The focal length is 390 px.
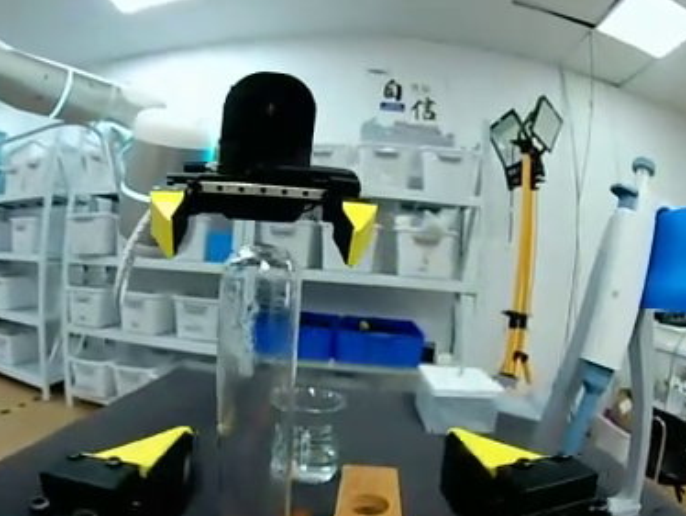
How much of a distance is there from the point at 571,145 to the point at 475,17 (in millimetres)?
1060

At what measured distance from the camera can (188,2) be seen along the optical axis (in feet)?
6.660

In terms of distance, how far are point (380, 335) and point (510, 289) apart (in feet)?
3.446

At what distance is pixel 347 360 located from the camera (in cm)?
174.8

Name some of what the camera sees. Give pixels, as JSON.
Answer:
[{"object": "clear test tube", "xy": [255, 421]}]

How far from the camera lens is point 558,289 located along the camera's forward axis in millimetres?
2203

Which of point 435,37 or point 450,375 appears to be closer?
point 450,375

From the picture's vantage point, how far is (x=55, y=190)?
2.012m

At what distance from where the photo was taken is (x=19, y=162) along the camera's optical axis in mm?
2022

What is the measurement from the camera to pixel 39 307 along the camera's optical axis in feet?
6.193

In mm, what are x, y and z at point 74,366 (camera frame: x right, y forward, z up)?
(-1625, 1865, -619)

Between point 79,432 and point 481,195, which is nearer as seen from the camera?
point 79,432

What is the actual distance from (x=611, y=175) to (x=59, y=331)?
4054 millimetres

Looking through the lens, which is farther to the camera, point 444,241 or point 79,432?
point 444,241

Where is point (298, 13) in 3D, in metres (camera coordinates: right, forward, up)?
(-0.274, 2.229, 1.656)

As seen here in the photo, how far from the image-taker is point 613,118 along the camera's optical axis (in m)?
2.299

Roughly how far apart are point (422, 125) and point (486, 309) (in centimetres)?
122.2

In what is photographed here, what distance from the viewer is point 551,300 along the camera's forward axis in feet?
7.233
